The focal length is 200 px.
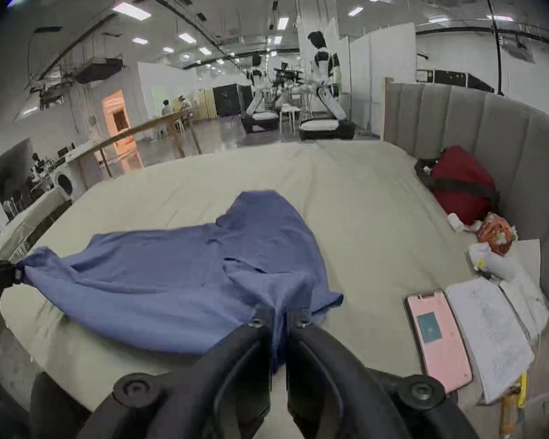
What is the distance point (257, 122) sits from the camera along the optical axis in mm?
3368

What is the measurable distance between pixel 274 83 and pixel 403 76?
2.195 metres

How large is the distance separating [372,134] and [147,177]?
3159 millimetres

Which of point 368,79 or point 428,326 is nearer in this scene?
point 428,326

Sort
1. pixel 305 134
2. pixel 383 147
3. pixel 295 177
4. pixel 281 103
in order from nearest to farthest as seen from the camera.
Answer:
1. pixel 295 177
2. pixel 383 147
3. pixel 305 134
4. pixel 281 103

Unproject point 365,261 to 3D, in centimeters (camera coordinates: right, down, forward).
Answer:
(15.8, 7.3, 31.4)

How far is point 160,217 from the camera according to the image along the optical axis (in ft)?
1.676

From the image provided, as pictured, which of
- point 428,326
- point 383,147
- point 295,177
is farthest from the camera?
point 383,147

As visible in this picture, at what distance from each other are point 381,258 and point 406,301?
95 mm

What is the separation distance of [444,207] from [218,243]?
57.0cm

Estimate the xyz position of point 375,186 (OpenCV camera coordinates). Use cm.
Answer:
(29.5, -10.0, 52.4)

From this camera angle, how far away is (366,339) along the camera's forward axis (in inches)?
8.19

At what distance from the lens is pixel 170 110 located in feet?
17.091

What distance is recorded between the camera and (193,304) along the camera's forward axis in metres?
0.238

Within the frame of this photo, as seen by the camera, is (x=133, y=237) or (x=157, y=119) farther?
(x=157, y=119)

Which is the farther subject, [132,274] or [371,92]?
[371,92]

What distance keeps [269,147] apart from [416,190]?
2.314ft

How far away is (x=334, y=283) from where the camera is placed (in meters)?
0.289

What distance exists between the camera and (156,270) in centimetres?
32.2

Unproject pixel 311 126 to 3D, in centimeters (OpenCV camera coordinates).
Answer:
(43.9, -112.7, 219.5)

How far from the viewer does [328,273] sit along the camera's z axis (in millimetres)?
308

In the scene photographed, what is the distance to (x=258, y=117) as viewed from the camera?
3.318m

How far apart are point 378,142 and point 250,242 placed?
93.1cm
